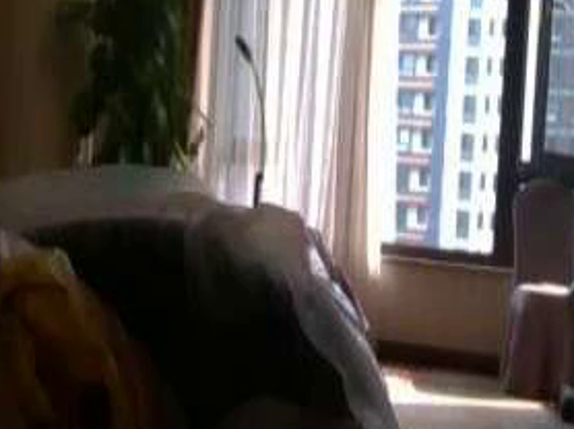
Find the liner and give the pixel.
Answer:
(290,283)

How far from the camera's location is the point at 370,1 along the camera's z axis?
406.0 cm

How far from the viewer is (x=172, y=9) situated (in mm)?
3695

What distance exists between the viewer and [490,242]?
3.97m

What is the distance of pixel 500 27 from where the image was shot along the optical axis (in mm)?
4027

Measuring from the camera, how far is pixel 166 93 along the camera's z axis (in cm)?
373.7

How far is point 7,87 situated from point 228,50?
133.5 cm

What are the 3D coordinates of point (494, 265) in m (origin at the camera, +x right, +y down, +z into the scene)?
(1.206, 0.221, 3.803)

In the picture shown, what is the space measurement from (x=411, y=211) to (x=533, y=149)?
0.81m

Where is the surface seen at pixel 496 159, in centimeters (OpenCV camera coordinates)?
(127.1, -24.6, 398.5)

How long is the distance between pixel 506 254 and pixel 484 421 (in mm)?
1429

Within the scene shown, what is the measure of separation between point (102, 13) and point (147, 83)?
0.38m

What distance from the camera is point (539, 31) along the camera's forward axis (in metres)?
3.68

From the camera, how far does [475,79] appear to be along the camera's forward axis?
406.3 centimetres

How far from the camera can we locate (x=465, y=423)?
2588 mm
